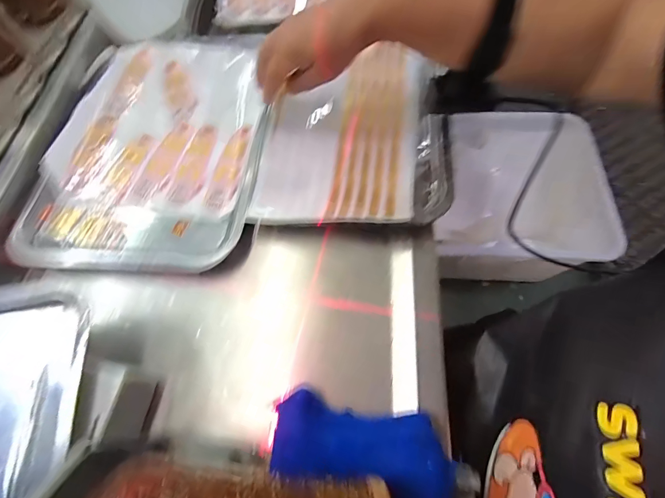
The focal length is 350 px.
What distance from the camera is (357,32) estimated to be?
0.301 metres

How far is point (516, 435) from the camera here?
256mm

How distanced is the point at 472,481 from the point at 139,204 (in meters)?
0.413

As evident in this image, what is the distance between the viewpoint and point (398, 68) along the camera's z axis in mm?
416

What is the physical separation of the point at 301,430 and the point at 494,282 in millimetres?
918

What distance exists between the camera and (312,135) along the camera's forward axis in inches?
16.83

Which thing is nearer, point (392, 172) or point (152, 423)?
point (152, 423)

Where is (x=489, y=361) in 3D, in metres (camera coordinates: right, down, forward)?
(0.139, 0.100, 0.308)

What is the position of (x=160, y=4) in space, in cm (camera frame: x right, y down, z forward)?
(-29.8, -42.5, 60.1)

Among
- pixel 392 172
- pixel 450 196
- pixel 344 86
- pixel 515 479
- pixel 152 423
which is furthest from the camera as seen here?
pixel 344 86

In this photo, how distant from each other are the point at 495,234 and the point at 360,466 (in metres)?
0.722

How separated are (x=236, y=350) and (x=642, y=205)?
1333 millimetres

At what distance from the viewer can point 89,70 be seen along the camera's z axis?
1.638ft

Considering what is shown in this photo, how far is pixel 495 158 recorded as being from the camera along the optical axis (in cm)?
98.6

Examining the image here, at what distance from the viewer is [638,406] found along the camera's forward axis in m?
0.174

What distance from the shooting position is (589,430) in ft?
0.631

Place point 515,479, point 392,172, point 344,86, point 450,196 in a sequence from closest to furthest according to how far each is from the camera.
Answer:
point 515,479
point 450,196
point 392,172
point 344,86

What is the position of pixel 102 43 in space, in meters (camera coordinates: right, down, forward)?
(-0.334, -0.300, 0.501)

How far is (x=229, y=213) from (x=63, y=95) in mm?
310

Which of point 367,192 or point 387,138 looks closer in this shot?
point 367,192

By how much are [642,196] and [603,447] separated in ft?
4.156

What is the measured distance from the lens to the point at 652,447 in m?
0.165

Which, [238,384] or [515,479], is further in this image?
[238,384]
